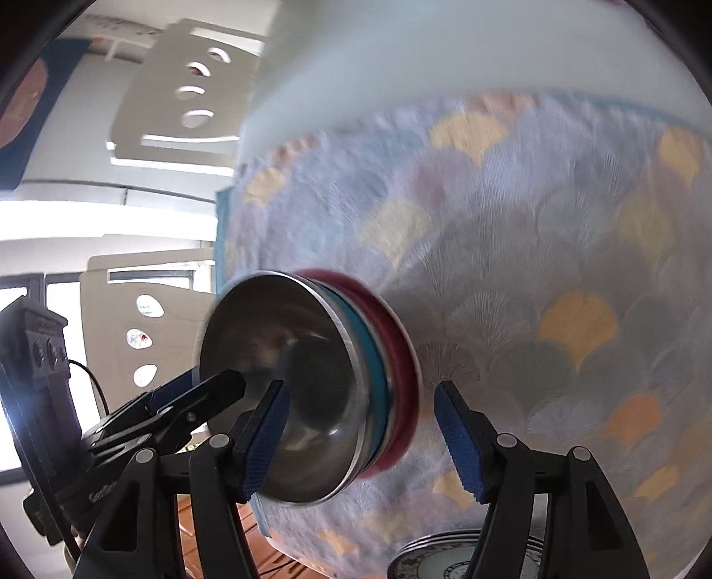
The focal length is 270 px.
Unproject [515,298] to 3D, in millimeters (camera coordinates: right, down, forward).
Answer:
(99, -10, 152)

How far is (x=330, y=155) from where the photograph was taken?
204 mm

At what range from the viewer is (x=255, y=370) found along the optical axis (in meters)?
0.162

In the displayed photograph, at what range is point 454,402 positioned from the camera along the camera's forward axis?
96 mm

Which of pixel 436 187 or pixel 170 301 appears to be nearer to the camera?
pixel 436 187

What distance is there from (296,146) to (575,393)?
0.303 meters

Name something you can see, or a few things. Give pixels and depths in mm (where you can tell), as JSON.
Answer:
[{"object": "patterned white plates", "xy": [458, 561]}, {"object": "cloth", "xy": [534, 245], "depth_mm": 143}]

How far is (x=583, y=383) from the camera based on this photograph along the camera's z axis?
0.131m

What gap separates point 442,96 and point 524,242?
13.0cm

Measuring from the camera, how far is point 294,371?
16.1 centimetres

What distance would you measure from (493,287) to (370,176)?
0.120 meters

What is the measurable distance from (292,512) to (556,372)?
32.0cm

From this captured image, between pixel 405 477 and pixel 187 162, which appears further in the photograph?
pixel 187 162

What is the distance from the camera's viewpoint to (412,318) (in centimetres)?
18.6

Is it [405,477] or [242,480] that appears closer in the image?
[242,480]

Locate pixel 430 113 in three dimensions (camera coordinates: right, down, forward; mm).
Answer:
(55, -151, 161)

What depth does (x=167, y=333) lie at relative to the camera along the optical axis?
398mm

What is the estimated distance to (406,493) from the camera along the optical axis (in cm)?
19.7
